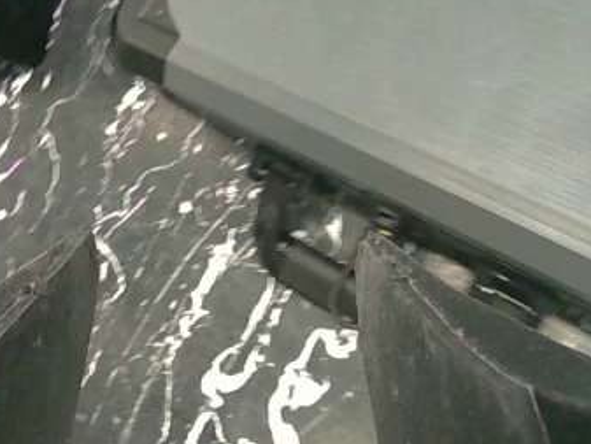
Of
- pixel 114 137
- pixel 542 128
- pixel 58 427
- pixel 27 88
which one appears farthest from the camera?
pixel 27 88

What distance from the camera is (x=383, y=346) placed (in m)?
0.127

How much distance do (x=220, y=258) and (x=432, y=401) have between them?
0.992ft

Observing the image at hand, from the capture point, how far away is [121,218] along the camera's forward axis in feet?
1.369

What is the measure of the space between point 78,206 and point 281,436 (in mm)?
187

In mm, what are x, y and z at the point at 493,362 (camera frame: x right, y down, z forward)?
(23, 16, 83)

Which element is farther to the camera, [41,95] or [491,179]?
[41,95]

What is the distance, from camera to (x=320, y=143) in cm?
28.4

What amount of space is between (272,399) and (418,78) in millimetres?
190

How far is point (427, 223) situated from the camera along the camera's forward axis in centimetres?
29.4

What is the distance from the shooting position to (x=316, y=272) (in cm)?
35.4

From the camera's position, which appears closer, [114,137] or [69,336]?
[69,336]

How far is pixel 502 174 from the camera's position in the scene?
0.854 ft

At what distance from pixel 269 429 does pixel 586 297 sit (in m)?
0.184

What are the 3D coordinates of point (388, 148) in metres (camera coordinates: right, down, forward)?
(0.036, -0.029, 0.273)

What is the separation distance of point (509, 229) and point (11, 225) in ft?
1.054

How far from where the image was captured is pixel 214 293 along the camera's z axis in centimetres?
39.2

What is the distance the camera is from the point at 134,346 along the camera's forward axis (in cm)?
40.2

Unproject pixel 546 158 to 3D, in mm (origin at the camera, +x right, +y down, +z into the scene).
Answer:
(91, -23, 257)

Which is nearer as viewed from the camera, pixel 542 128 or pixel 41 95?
pixel 542 128

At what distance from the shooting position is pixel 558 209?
253 millimetres

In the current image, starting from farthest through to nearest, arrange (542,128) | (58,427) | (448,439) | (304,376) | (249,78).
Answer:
(304,376) → (249,78) → (542,128) → (58,427) → (448,439)

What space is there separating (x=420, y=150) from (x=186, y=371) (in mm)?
196
